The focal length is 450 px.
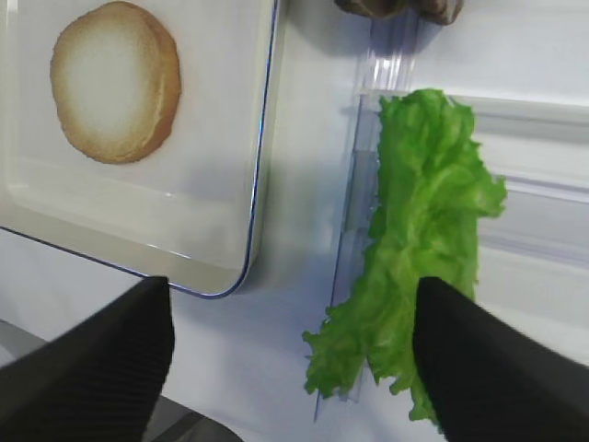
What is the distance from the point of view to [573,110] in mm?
188

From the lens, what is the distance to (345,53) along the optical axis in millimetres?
228

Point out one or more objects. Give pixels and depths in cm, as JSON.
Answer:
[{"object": "lettuce", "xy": [427, 239], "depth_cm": 14.7}]

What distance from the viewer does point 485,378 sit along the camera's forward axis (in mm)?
83

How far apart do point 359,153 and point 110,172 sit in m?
0.176

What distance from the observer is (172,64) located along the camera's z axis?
0.862 feet

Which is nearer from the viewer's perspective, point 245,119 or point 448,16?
point 448,16

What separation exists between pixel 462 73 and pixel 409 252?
0.103 m

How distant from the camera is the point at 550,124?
193 millimetres

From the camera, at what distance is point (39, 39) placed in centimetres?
31.9

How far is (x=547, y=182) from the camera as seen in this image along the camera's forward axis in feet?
0.643

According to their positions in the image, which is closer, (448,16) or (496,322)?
(496,322)

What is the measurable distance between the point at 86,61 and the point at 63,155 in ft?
0.260

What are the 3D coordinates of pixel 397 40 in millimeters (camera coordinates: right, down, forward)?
(48, -80, 217)

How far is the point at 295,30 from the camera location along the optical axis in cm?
23.9

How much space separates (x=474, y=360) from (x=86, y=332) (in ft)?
0.245

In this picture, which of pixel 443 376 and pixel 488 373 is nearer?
pixel 488 373

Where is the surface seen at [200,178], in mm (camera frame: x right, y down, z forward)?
(-59, -18, 275)
